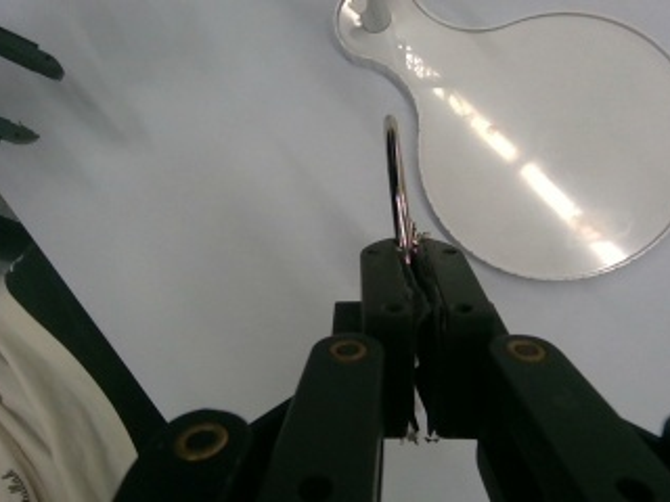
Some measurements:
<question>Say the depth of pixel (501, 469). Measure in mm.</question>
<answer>around 69 mm</answer>
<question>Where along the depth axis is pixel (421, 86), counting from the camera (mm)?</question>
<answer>around 299 mm</answer>
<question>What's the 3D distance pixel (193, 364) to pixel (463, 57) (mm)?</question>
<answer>around 291 mm</answer>
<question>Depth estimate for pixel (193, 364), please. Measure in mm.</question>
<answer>around 348 mm</answer>
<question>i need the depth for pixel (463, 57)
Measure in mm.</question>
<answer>around 294 mm</answer>
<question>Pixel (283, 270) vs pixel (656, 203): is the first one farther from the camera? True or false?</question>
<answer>true</answer>
